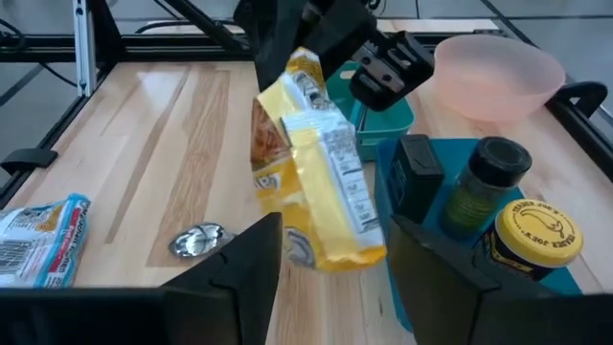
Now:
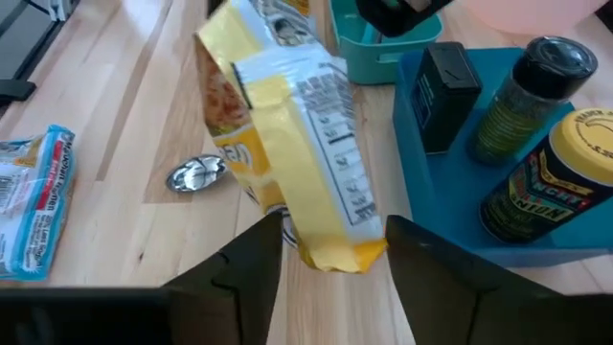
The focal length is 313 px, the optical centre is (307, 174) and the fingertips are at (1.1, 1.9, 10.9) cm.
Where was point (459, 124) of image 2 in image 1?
[428, 203]
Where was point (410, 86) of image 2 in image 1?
[387, 168]
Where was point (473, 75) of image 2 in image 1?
[437, 163]
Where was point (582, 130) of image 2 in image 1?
[517, 219]
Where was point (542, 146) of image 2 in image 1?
[492, 228]
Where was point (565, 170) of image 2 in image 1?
[508, 251]
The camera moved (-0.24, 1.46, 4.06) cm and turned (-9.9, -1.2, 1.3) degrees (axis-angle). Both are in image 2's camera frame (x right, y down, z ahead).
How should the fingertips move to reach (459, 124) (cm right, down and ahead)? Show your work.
Match in image 1: (428, 203)
Lens distortion: small
Corrected for the turn = (428, 203) rotated by (9.9, 1.2, -1.3) degrees = (436, 146)
Parallax in x = 436 - 459 = -23 px
Pixels from centre = 436 - 307 = 129 px
Depth = (focal length · move right - pixels from centre · move ahead) / parallax = (313 · (-0.24) - 129 · 4.06) / (-23) = (-75.12 - 523.74) / (-23) = -598.86 / (-23) = 26.0 cm
Right of the camera ≈ 12.7 cm
Down from the camera ≈ -4.3 cm
From the fingertips = (right, down, depth) - fingertips = (12.7, -4.3, 26.0) - (1.1, 1.9, 10.9) = (11.6, -6.2, 15.1) cm
Between the fingers? no
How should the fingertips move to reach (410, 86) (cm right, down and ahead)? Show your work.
Match in image 1: (387, 168)
Lens distortion: small
Corrected for the turn = (387, 168) rotated by (9.9, 1.2, -1.3) degrees = (395, 111)
Parallax in y = 111 - 86 = 25 px
Pixels from centre = 111 - 174 = -63 px
Depth = (focal length · move down - pixels from centre · move ahead) / parallax = (313 · 1.46 - (-63) · 4.06) / 25 = (456.98 - (-255.78)) / 25 = 712.76 / 25 = 28.5 cm
Right of the camera = (x - centre x) · depth / focal length = (410 - 307) · 28.5 / 313 = 9.4 cm
Down from the camera = (y - centre y) · depth / focal length = (86 - 174) · 28.5 / 313 = -8.0 cm
From the fingertips = (right, down, depth) - fingertips = (9.4, -8.0, 28.5) - (1.1, 1.9, 10.9) = (8.3, -9.9, 17.6) cm
Between the fingers? no
